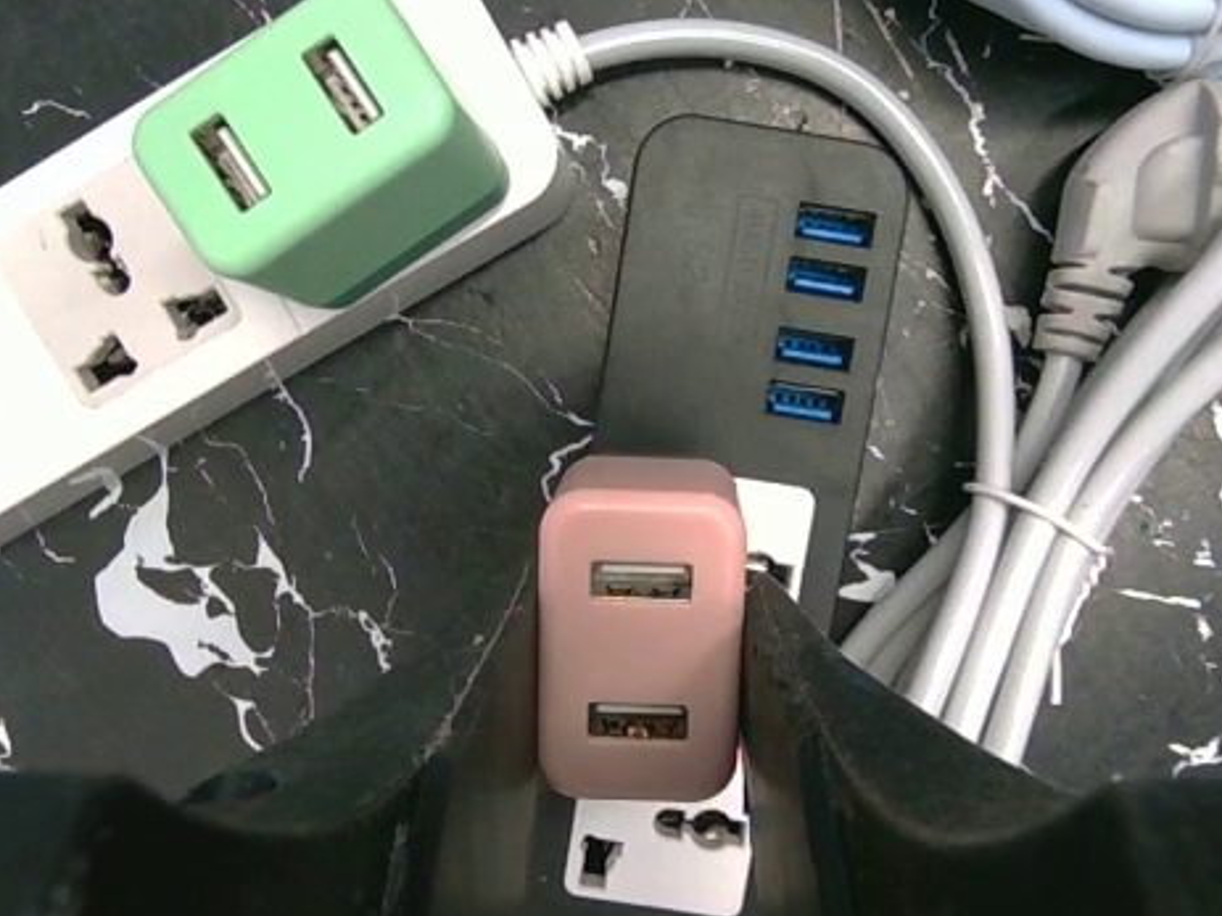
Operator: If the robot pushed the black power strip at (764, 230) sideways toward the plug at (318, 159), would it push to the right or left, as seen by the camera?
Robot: Left
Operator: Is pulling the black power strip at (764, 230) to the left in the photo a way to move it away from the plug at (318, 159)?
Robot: No
